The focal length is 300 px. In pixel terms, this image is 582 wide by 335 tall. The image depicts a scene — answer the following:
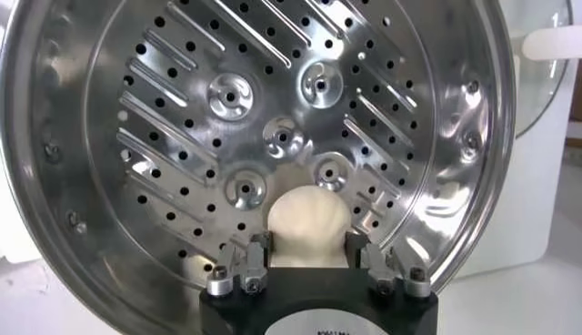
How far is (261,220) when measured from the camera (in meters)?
0.255

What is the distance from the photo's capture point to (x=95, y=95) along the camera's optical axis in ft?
0.646

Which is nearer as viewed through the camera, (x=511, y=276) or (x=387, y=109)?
(x=387, y=109)

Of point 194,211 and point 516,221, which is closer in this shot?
point 194,211

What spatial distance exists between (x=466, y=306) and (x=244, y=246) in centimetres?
38.0

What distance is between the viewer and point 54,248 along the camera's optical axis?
0.158 meters

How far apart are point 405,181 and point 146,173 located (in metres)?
0.217

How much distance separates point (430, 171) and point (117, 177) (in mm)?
254

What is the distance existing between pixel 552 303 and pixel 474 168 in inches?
15.13

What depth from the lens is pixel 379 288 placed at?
145mm

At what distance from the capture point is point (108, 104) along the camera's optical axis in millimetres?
205

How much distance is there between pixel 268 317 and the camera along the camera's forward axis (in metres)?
0.128

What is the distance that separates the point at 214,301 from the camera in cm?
13.5

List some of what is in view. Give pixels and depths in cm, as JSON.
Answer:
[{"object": "perforated tray", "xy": [183, 100], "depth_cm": 22.1}]

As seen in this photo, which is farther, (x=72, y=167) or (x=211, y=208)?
(x=211, y=208)

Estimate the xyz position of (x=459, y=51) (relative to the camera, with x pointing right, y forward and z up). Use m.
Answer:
(0.120, 0.217, 0.087)

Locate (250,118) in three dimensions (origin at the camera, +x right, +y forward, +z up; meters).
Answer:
(-0.034, 0.234, 0.040)

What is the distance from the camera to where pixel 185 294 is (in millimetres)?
229
